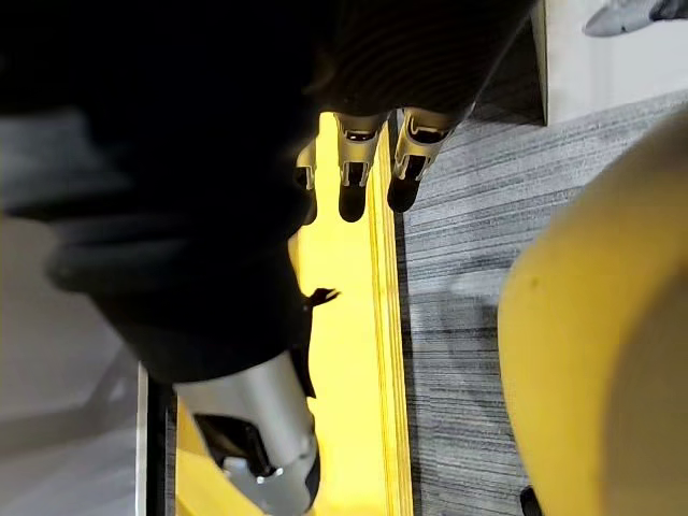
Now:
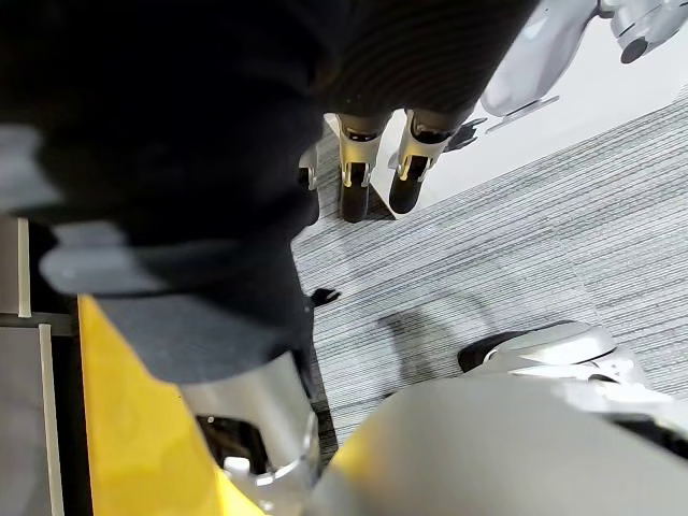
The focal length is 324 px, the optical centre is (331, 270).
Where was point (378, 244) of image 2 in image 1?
[514, 155]
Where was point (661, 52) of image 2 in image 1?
out of view
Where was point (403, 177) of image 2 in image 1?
on the gripper
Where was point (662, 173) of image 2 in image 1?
out of view
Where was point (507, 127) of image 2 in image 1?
out of view
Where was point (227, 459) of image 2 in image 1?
on the gripper
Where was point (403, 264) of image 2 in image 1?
[542, 183]
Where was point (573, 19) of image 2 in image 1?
out of view
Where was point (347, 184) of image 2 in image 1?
on the gripper
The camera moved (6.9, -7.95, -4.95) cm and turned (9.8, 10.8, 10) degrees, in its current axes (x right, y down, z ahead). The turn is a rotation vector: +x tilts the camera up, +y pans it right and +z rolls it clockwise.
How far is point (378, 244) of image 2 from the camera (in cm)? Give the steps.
Match in image 1: (514, 155)
Lens distortion: small
Corrected for the turn = (514, 155) rotated by (-9.8, -10.8, -10) degrees = (419, 199)
Disparity in y = 199 - 244 = -45 px
Pixels from centre = 199 - 270 = -71 px
Depth = (focal length × move down - pixels from centre × move ahead) / disparity = (324 × (-7.95) - (-71) × (-4.95)) / (-45) = (-2575.8 - 351.45) / (-45) = -2927.25 / (-45) = 65.0 cm
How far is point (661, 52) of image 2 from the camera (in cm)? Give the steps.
Match in image 1: out of view, so can't triangulate
Depth by eye ≈ 35.3 cm
